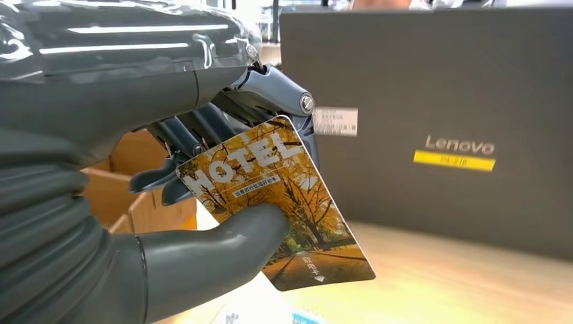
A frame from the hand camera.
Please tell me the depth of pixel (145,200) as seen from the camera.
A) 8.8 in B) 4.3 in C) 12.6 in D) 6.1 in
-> A)
